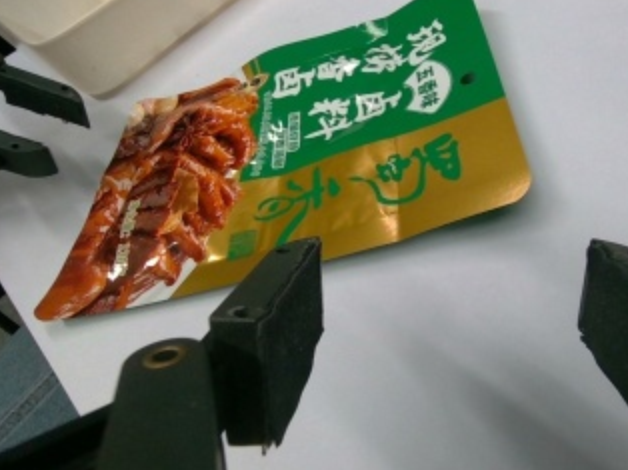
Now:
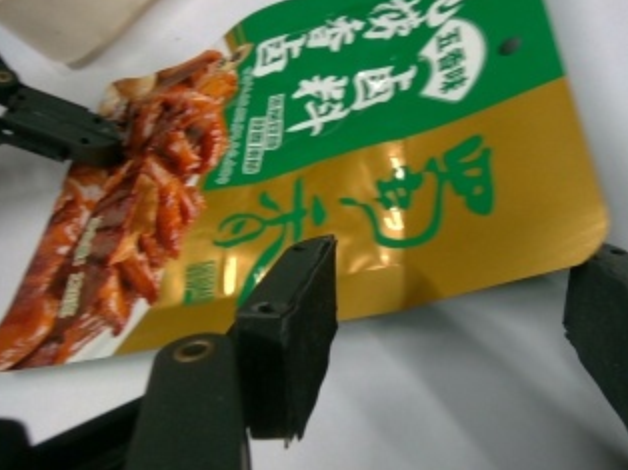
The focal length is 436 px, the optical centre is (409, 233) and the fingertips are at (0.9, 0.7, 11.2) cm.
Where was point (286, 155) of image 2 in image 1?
[305, 154]
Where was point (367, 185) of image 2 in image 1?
[369, 168]
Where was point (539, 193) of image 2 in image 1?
[490, 160]
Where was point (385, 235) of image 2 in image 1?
[384, 197]
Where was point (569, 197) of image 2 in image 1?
[507, 166]
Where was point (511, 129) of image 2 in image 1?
[470, 128]
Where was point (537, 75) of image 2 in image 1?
[487, 95]
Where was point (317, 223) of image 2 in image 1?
[332, 195]
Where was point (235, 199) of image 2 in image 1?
[267, 186]
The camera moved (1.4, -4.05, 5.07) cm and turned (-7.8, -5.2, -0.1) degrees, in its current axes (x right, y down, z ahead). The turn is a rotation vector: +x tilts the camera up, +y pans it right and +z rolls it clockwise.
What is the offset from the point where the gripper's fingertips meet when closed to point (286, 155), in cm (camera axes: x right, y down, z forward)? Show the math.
In image 1: (305, 154)
Lens distortion: small
Corrected for the turn = (305, 154) rotated by (7.8, 5.2, 0.1) degrees = (343, 93)
Disparity in y = 93 − 155 = -62 px
Pixels from centre = 93 − 233 = -140 px
Depth = (focal length × move down − pixels from centre × move ahead) / disparity = (436 × (-4.05) − (-140) × 5.07) / (-62) = (-1765.8 − (-709.8)) / (-62) = -1056 / (-62) = 17.0 cm
Right of the camera = (x − centre x) × depth / focal length = (286 − 409) × 17.0 / 436 = -4.8 cm
Down from the camera = (y − centre y) × depth / focal length = (155 − 233) × 17.0 / 436 = -3.0 cm
From the fingertips = (right, down, depth) − fingertips = (-4.8, -3.0, 17.0) − (0.9, 0.7, 11.2) = (-5.7, -3.7, 5.8) cm
Would closing now pinch that exact spot? no
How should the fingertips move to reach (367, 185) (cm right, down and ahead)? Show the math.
In image 1: (369, 168)
Lens distortion: small
Corrected for the turn = (369, 168) rotated by (7.8, 5.2, 0.1) degrees = (408, 106)
Disparity in y = 106 − 185 = -79 px
Pixels from centre = 106 − 233 = -127 px
Depth = (focal length × move down − pixels from centre × move ahead) / disparity = (436 × (-4.05) − (-127) × 5.07) / (-79) = (-1765.8 − (-643.89)) / (-79) = -1121.91 / (-79) = 14.2 cm
Right of the camera = (x − centre x) × depth / focal length = (367 − 409) × 14.2 / 436 = -1.4 cm
Down from the camera = (y − centre y) × depth / focal length = (185 − 233) × 14.2 / 436 = -1.6 cm
From the fingertips = (right, down, depth) − fingertips = (-1.4, -1.6, 14.2) − (0.9, 0.7, 11.2) = (-2.3, -2.3, 3.0) cm
Would closing now pinch that exact spot? no
